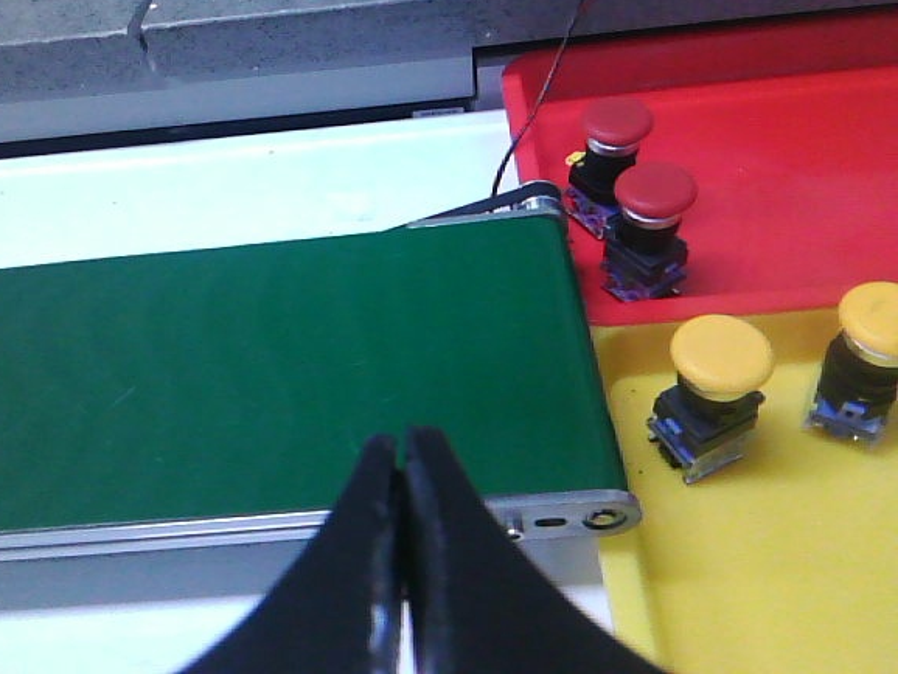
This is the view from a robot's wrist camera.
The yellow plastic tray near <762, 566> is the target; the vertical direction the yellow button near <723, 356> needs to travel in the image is down.
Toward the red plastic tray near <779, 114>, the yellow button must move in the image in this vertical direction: up.
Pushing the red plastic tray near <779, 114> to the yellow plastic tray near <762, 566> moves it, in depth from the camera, closer
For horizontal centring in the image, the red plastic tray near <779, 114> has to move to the left.
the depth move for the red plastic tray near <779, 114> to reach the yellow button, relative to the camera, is closer
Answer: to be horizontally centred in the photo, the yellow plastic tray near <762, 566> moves left.
